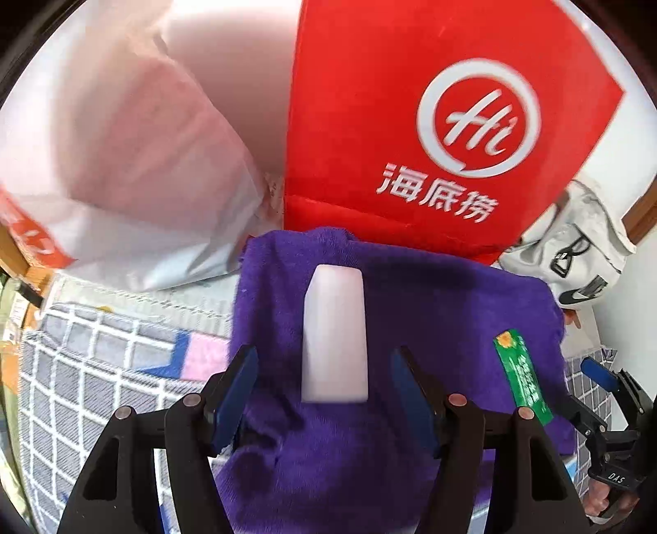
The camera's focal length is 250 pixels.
### In this picture, how far from the camera is the spot at (398,175)?
About 154 mm

### In this picture, how far from the camera is the spot at (173,392)?
About 149 mm

### In this picture, how far from the camera is the spot at (425,373)?
About 87 mm

### In this picture, how far from the camera is the spot at (140,197)?
About 93 mm

### In this picture, how far from the camera is the spot at (250,287)?
About 162 mm

### In this picture, how far from the camera is the spot at (154,162)?
About 89 mm

